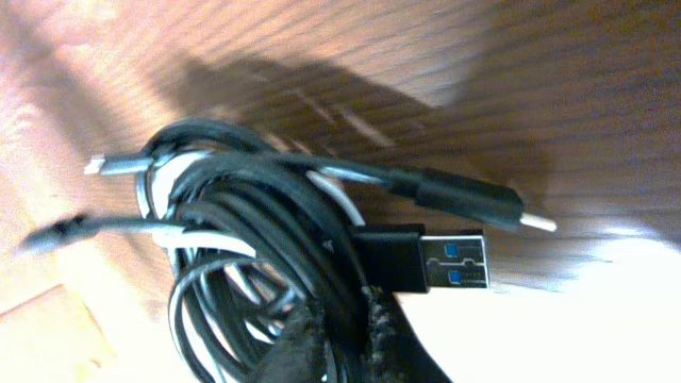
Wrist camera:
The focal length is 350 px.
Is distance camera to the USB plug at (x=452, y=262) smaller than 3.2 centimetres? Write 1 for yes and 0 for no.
0

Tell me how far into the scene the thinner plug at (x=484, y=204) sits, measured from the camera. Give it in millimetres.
Estimated at 74 millimetres.

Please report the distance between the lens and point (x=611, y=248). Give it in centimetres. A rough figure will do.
It's 7 centimetres away.

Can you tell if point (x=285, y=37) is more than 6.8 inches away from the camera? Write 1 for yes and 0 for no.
0

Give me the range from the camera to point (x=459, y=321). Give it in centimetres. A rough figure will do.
About 10 centimetres from the camera.

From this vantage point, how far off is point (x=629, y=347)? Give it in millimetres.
I'd estimate 76 millimetres.

